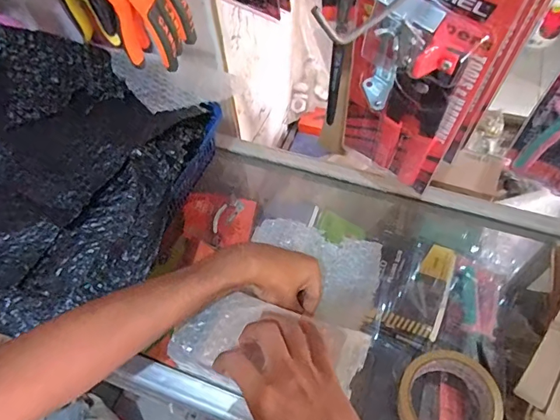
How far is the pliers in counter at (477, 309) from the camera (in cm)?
65.2
